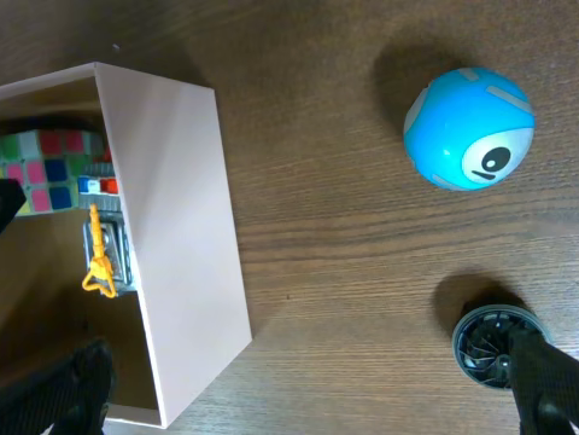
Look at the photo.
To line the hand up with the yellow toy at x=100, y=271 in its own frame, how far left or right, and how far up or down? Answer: 12.0 cm to the left / 5.4 cm down
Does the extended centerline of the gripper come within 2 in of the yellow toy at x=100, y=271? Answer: no
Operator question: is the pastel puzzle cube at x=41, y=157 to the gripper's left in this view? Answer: yes
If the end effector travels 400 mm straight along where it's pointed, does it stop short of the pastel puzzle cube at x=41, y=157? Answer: no
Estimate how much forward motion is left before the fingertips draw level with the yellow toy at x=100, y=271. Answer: around 12.4 cm
